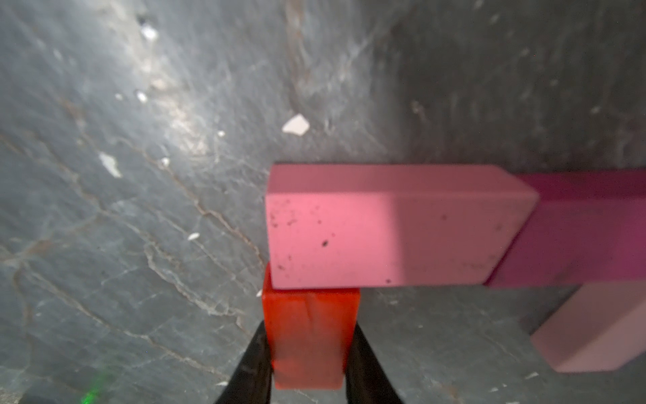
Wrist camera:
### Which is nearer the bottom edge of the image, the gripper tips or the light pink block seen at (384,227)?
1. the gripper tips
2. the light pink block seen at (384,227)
1

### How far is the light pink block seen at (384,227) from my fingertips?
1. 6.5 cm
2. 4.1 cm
1

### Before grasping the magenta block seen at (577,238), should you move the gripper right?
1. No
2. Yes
2

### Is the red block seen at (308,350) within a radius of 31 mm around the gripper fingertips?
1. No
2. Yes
2

